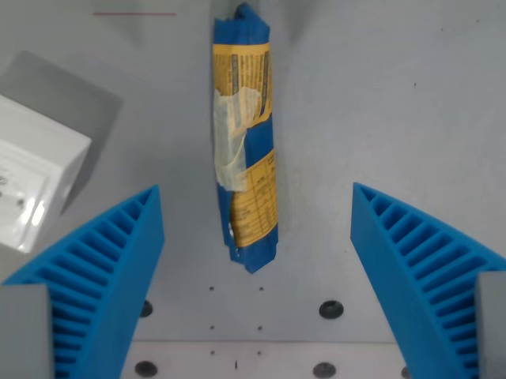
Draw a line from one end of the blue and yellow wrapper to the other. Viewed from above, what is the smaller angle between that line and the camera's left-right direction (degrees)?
Roughly 86°

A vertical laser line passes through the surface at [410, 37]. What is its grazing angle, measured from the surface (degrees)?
Roughly 90°

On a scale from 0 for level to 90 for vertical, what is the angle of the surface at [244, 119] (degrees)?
Roughly 30°

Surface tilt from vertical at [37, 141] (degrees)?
Roughly 2°

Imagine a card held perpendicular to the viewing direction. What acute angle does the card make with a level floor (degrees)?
Roughly 26°

